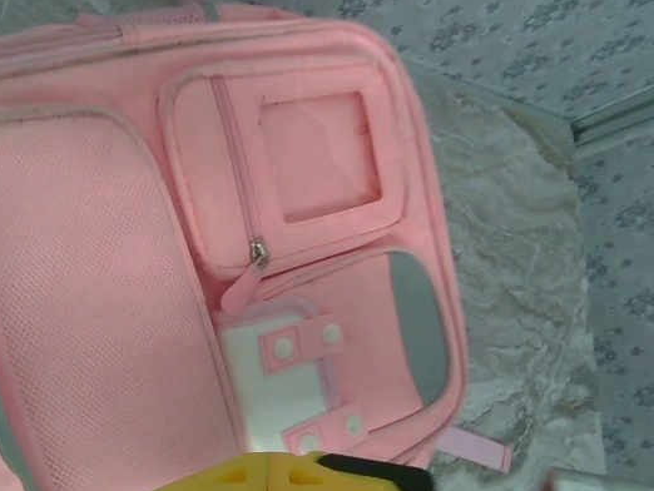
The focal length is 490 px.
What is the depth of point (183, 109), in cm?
27.8
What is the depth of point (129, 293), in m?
0.240
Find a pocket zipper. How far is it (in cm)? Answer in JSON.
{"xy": [237, 294], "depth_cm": 27.5}
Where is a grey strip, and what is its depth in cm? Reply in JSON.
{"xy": [412, 289], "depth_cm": 34.7}
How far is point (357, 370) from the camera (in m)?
0.312
